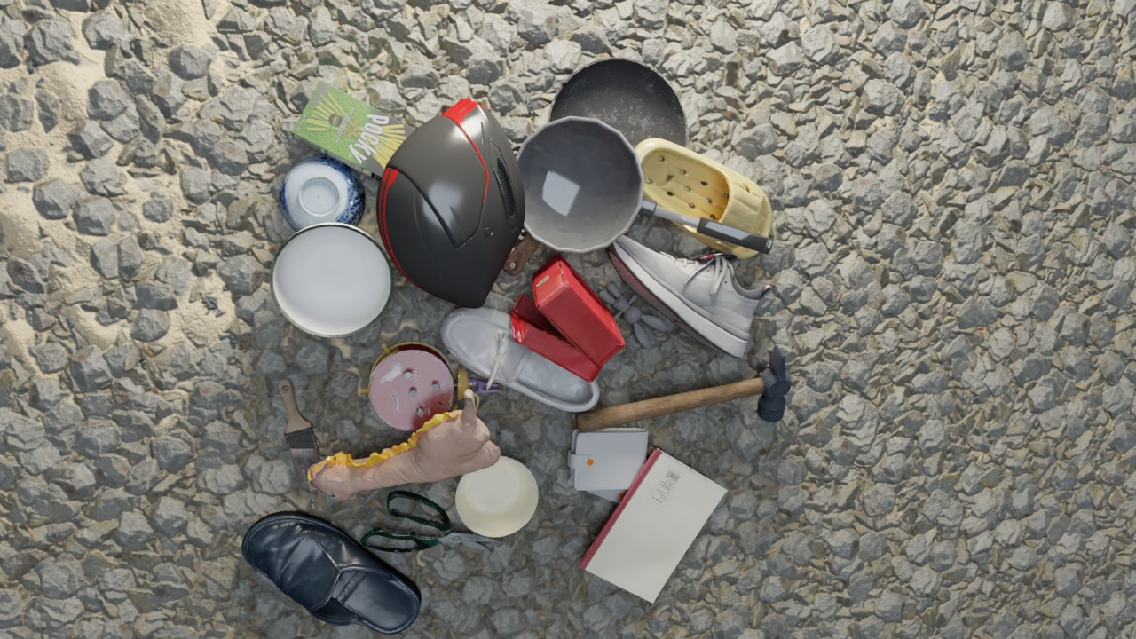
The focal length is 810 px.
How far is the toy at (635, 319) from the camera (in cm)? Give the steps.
Edge pixels: (601, 283), (658, 342)
True size across the line of sight: about 11.9 cm
Size in the image = sqrt((658 - 601)^2 + (342 - 283)^2) = 82 px
Depth = focal length * true size / size in the image = 810 * 11.9 / 82 = 117.5 cm
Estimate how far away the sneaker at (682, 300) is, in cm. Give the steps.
Edge pixels: (607, 247), (746, 349)
True size across the line of sight: about 24.5 cm
Size in the image = sqrt((746 - 607)^2 + (349 - 247)^2) = 172 px
Depth = focal length * true size / size in the image = 810 * 24.5 / 172 = 115.4 cm
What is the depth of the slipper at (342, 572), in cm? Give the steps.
Edge pixels: (256, 521), (405, 629)
True size across the line of sight: about 25.3 cm
Size in the image = sqrt((405 - 256)^2 + (629 - 521)^2) = 184 px
Depth = focal length * true size / size in the image = 810 * 25.3 / 184 = 111.4 cm
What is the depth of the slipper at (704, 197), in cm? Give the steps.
Edge pixels: (635, 150), (771, 232)
True size across the line of sight: about 22.2 cm
Size in the image = sqrt((771 - 635)^2 + (232 - 150)^2) = 159 px
Depth = focal length * true size / size in the image = 810 * 22.2 / 159 = 113.1 cm
